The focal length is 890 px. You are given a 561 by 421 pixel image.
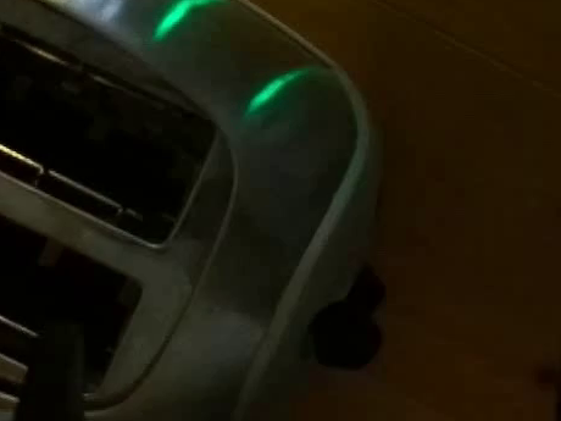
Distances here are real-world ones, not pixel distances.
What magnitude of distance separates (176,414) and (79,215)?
6.5 cm

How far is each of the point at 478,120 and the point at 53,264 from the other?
0.22 metres

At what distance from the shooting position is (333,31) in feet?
1.33

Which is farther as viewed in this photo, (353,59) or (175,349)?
(353,59)

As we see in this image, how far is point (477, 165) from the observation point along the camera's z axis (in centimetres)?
41.3

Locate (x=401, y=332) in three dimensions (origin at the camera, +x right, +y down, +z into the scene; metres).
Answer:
(0.055, 0.057, 0.424)

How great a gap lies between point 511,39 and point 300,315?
19.9 cm

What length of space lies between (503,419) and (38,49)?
28.6 centimetres

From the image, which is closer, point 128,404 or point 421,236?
point 128,404

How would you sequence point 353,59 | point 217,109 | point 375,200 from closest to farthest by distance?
point 217,109
point 375,200
point 353,59

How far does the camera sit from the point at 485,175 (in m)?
0.41

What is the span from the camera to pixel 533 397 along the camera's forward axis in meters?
0.43

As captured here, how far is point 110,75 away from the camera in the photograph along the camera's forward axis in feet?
0.81

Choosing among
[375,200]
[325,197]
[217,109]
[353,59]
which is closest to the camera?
[217,109]

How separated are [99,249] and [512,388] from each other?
24.6 cm

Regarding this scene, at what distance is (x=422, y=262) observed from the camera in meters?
0.42

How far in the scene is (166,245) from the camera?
25.1 centimetres

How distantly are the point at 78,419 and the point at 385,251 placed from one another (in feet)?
0.95

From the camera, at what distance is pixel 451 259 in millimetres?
419

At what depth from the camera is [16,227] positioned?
0.840 ft

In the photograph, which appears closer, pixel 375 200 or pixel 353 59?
pixel 375 200

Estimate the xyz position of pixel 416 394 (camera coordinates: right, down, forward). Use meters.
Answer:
(0.062, 0.086, 0.428)

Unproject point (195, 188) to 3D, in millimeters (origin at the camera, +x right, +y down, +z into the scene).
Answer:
(-24, -6, 248)
